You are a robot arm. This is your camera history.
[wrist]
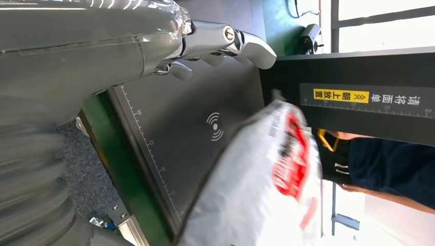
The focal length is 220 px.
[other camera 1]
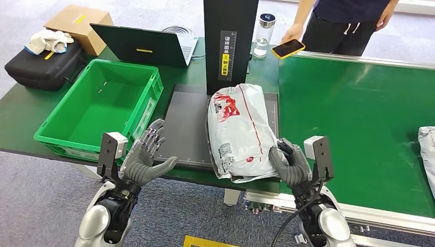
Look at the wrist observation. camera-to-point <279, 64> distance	432 mm.
